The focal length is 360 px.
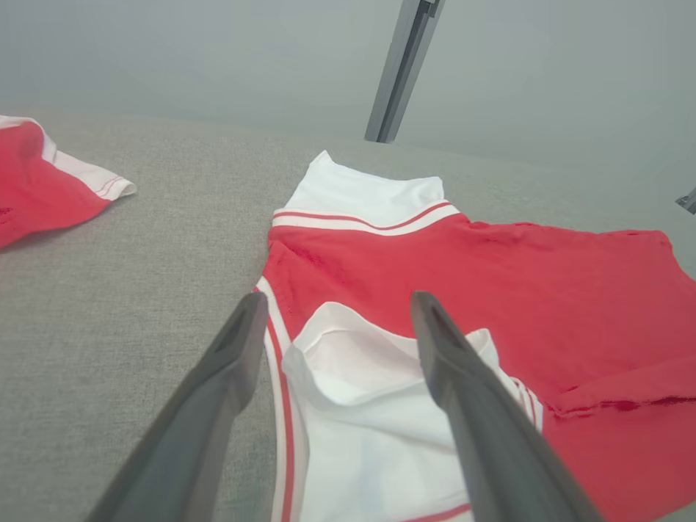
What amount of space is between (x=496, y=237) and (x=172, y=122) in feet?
1.100

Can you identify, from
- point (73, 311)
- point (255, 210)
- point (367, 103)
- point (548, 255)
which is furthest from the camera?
point (367, 103)

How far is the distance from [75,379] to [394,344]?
154mm

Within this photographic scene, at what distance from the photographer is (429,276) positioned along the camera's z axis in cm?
26.1

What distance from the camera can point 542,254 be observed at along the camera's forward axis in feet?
1.062

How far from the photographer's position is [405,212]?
0.305 metres

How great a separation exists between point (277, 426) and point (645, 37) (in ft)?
3.144

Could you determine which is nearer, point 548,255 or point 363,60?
point 548,255

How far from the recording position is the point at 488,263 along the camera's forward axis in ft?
0.963

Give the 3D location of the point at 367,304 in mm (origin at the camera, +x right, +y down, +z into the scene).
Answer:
(11, 27, 223)

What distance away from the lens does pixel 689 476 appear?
20.9 centimetres

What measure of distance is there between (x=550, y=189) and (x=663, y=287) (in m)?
0.169

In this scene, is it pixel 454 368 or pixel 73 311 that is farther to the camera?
pixel 73 311

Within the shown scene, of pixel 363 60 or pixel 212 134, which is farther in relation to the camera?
pixel 363 60

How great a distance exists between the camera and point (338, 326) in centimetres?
19.3

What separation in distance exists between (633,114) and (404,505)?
1.013m

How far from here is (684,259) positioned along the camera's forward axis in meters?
0.401

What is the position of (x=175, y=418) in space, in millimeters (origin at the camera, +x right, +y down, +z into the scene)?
(-31, 29, 66)

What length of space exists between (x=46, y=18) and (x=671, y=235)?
90.4 cm

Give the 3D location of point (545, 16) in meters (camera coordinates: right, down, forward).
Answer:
(0.355, -0.439, 0.630)

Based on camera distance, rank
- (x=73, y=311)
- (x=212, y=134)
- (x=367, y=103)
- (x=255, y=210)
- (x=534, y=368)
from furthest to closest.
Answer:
(x=367, y=103)
(x=212, y=134)
(x=255, y=210)
(x=534, y=368)
(x=73, y=311)

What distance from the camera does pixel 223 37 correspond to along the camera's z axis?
1.830 ft

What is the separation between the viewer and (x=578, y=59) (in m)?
0.699
